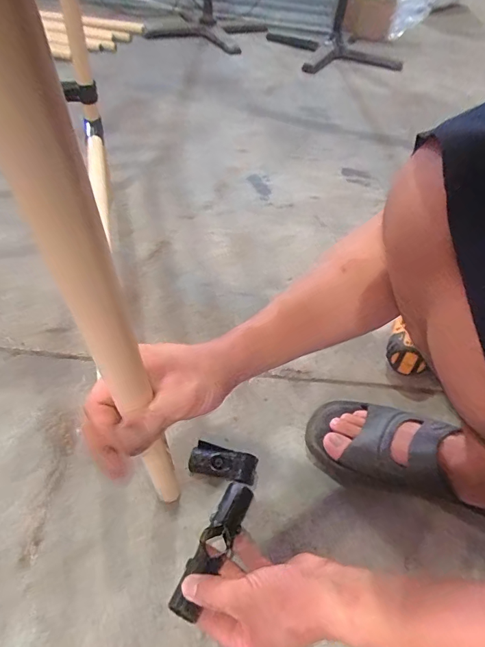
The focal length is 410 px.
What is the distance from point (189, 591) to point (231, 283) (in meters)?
0.51

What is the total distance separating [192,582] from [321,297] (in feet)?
0.95

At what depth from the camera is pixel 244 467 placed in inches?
20.03

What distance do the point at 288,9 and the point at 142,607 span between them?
2617mm

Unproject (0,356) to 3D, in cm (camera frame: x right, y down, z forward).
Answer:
(-37.5, 5.0, 63.5)

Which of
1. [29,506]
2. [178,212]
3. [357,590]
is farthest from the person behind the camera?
[178,212]

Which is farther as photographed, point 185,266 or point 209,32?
point 209,32

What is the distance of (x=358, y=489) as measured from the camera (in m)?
0.52

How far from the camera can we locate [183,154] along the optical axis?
1105 mm

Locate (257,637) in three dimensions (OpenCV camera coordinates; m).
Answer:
(0.013, 0.256, 0.334)

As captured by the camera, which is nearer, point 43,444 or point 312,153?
point 43,444

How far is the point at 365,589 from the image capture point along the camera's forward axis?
12.66 inches

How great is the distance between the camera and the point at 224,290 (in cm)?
75.8

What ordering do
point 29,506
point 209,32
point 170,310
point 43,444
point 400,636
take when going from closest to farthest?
point 400,636 < point 29,506 < point 43,444 < point 170,310 < point 209,32

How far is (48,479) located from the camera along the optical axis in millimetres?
511

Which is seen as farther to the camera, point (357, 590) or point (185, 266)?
point (185, 266)

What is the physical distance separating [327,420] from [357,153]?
0.87 m

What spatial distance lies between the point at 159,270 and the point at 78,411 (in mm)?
316

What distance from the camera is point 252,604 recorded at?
1.115 feet

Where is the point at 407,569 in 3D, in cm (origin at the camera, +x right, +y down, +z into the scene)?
(18.8, 28.0, 46.7)

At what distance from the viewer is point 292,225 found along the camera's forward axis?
909 mm

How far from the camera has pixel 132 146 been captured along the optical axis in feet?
3.67

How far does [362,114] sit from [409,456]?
1379 millimetres
